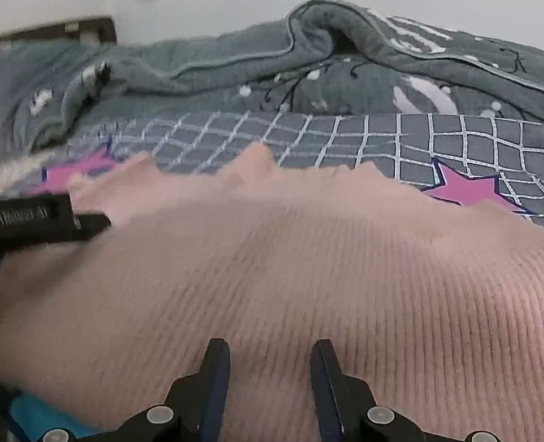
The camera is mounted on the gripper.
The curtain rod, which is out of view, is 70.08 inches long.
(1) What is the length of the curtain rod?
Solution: 70.08 inches
(2) So how far away from us is the sweater at pixel (348,272) in this picture? Tell me briefly.
Solution: 5.8 inches or so.
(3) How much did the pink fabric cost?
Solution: The photo can't show what the pink fabric cost.
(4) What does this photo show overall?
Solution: A large piece of pale pink fabric lies rumpled across the foreground, with dark gripper parts visible at the bottom and left edges. Behind it is dark bedding with a light grid pattern and pink stars, and a bunched grey patterned blanket lies further back.
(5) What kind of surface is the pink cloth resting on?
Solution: A bed with patterned bedding
